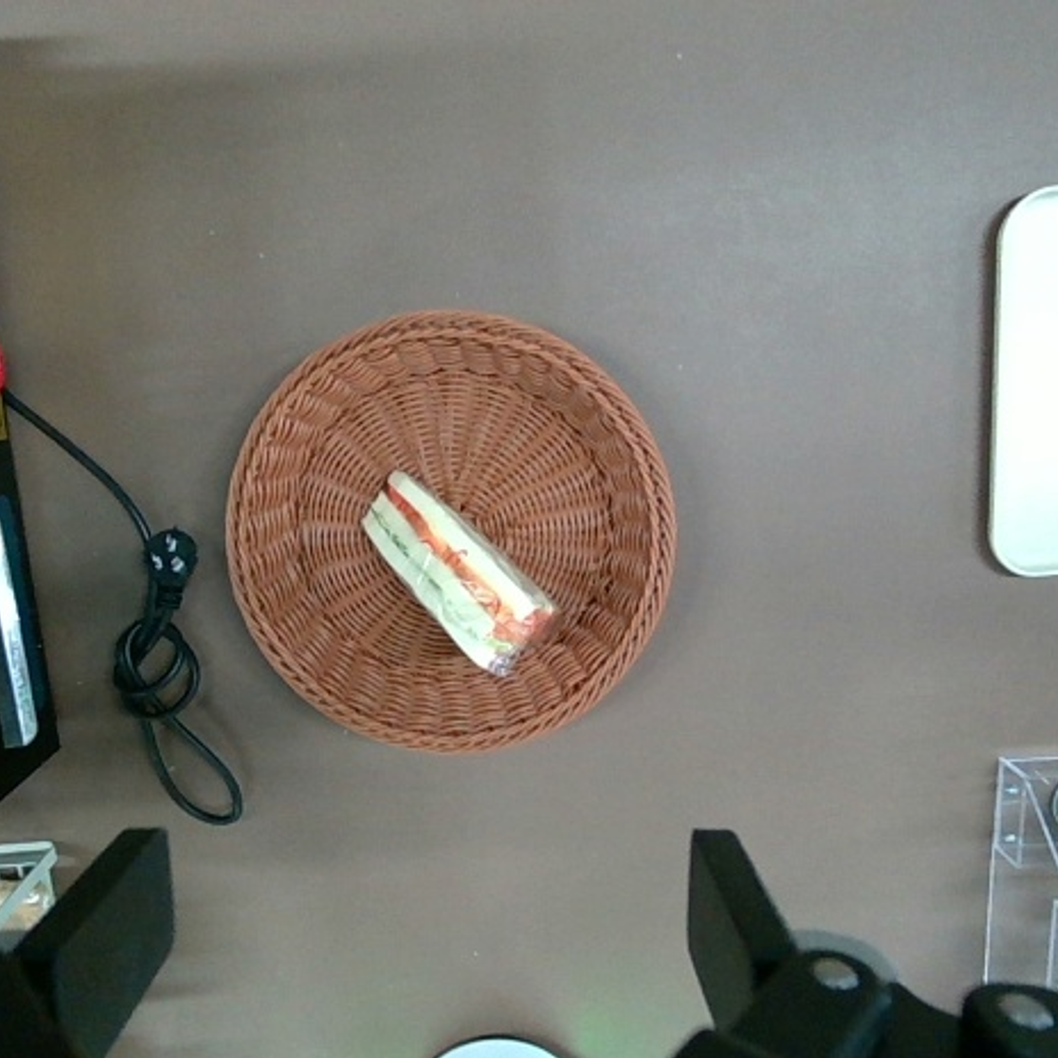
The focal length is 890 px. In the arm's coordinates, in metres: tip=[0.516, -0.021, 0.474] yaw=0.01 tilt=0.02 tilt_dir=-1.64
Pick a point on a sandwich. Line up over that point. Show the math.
Sandwich: pixel (459, 573)
Going straight down, the gripper lands at: (482, 515)
Error right in the image ≈ -0.013 m
Error up in the image ≈ -0.025 m
Image right, in the arm's axes = (cos(yaw), sin(yaw)) = (cos(0.01), sin(0.01)) = (1.000, 0.010)
Image up, in the arm's axes = (-sin(yaw), cos(yaw)) = (-0.010, 1.000)
Move = error right × image right + error up × image up = -0.013 × (1.000, 0.010) + (-0.025) × (-0.010, 1.000) = (-0.013, -0.025) m
Goal = tip + move = (0.516, -0.021) + (-0.013, -0.025) = (0.503, -0.046) m
Distance to move = √((-0.013)² + (-0.025)²) = 0.028 m
Lined up already (within 0.02 m)? 0.028 ≥ 0.02, so no
